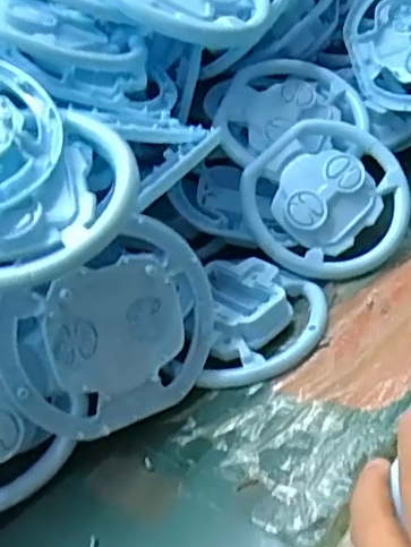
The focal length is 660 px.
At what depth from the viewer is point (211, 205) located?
16.93 inches

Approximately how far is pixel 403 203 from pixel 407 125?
106 mm

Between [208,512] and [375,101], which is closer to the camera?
[208,512]

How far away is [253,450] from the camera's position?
0.307 meters

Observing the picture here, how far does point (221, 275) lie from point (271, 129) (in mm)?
109

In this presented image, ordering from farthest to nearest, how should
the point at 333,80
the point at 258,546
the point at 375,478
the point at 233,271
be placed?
the point at 333,80, the point at 233,271, the point at 258,546, the point at 375,478

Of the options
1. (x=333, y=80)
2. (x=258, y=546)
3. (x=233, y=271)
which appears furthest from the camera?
(x=333, y=80)

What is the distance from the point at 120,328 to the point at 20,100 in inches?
4.54

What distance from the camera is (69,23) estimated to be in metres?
0.390

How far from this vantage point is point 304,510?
0.906ft

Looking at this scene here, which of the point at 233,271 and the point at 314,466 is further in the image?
the point at 233,271

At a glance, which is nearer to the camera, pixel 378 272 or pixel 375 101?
pixel 378 272

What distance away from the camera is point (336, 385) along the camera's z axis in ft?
1.080

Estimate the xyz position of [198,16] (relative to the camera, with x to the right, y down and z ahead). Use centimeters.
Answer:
(-0.3, -14.8, 39.4)

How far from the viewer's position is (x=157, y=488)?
11.83 inches

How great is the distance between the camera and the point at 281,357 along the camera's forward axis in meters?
0.349

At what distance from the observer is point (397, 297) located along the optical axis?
0.375 meters

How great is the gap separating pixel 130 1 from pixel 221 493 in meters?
0.266

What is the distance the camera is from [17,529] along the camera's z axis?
0.980ft

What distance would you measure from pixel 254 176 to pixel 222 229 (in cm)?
3.9

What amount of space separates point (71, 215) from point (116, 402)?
3.57 inches

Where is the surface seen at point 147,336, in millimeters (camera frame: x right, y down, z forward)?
(-28, 31, 329)

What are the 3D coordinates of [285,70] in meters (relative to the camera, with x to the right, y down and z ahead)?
(0.057, -0.140, 0.465)
